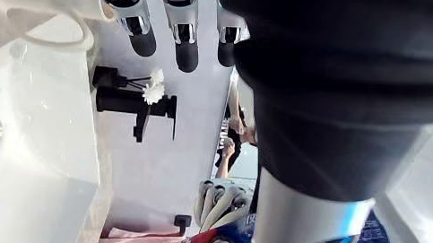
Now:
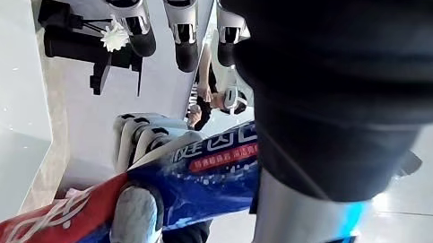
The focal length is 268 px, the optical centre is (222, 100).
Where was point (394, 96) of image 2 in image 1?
on the gripper
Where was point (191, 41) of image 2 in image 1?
on the gripper
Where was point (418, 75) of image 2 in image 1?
on the gripper
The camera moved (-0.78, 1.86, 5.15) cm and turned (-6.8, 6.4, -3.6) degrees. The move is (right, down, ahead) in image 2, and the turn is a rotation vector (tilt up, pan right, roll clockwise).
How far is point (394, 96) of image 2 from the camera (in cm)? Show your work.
Match in image 1: it moves with the camera, so can't triangulate
Depth by eye ~ 5.2 cm
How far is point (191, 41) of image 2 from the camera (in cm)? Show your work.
Match in image 1: it moves with the camera, so can't triangulate
Depth by eye ~ 17.8 cm
